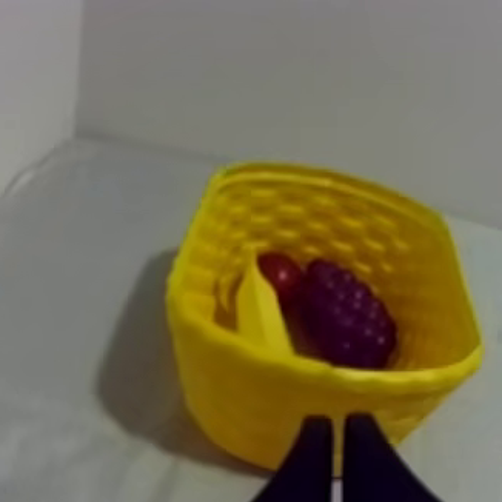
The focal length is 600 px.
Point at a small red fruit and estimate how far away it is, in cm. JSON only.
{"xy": [284, 274], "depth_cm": 48.3}
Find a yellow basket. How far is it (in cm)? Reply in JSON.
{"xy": [305, 211], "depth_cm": 50.4}
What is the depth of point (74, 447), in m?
0.363
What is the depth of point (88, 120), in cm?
74.3
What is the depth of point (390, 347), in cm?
45.8
